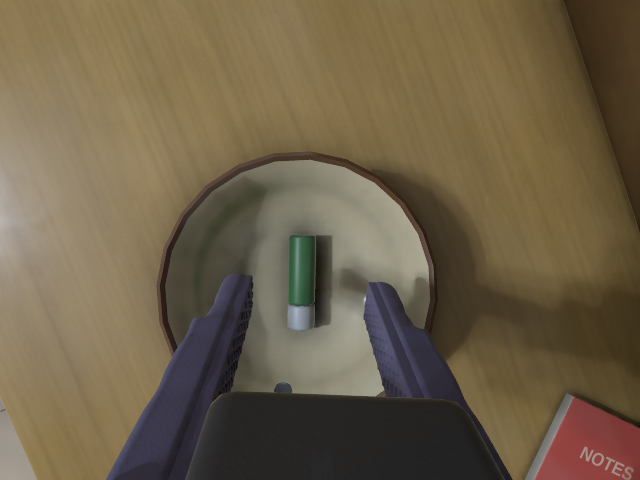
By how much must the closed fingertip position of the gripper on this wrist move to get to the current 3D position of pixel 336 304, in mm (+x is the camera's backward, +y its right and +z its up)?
(-53, 13, -12)

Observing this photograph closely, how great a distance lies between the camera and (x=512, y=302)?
23.5cm

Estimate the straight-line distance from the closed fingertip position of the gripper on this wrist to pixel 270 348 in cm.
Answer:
6.2

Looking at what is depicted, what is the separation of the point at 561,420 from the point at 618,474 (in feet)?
0.16

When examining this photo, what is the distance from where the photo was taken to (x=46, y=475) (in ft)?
0.71

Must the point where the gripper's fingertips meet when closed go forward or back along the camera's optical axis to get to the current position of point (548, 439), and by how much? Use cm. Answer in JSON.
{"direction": "forward", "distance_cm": 6.9}

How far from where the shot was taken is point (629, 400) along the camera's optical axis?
0.799 feet

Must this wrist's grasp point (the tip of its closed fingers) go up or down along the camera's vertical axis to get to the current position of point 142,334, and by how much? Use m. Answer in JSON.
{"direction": "down", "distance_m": 0.028}

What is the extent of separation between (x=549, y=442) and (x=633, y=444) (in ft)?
0.17

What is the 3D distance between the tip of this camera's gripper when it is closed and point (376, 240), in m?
0.06

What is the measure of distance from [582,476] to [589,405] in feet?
0.14

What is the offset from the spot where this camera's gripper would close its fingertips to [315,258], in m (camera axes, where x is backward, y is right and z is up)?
(-0.044, 0.002, 0.014)

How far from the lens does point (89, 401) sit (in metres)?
0.22

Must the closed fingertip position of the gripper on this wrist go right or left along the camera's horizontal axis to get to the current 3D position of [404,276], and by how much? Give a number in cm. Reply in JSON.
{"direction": "right", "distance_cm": 4.7}

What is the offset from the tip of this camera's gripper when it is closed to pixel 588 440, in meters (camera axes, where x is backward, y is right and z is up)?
(-0.067, 0.162, -0.094)

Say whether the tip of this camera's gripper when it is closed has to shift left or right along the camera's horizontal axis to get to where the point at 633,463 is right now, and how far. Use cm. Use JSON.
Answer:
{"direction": "right", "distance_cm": 19.0}

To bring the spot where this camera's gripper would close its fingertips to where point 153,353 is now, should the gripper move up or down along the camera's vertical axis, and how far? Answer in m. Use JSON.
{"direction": "down", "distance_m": 0.038}

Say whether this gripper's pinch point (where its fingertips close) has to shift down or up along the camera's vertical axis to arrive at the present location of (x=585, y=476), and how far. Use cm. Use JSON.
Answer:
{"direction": "down", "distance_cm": 11.5}

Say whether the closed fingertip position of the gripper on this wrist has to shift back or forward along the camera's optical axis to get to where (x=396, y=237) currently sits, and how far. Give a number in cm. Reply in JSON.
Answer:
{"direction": "forward", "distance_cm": 3.4}

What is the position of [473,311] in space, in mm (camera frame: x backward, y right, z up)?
(-233, 89, -42)
